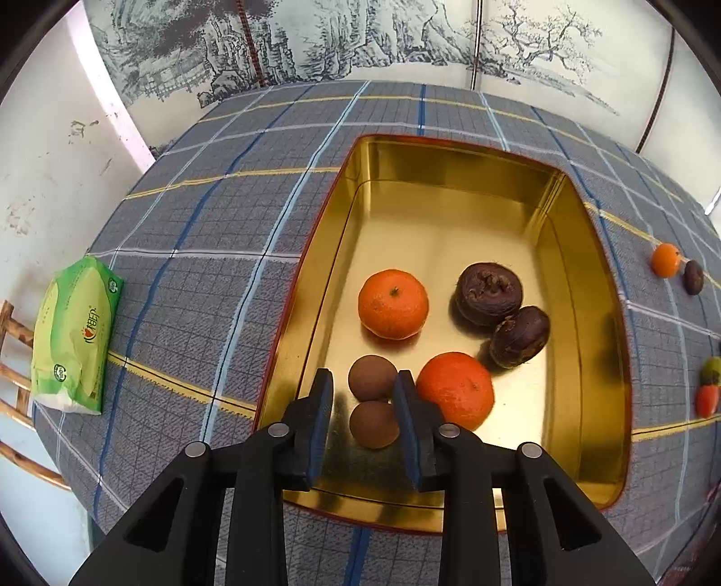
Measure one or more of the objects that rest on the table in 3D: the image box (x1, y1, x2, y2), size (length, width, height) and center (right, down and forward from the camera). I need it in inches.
small dark brown fruit: [490, 306, 550, 368]; [1.2, 0.9, 1.4]; [3.3, 1.1, 5.2] in
small orange fruit: [358, 269, 429, 340]; [1.4, 1.3, 1.2]; [0.7, 0.4, 5.9] in

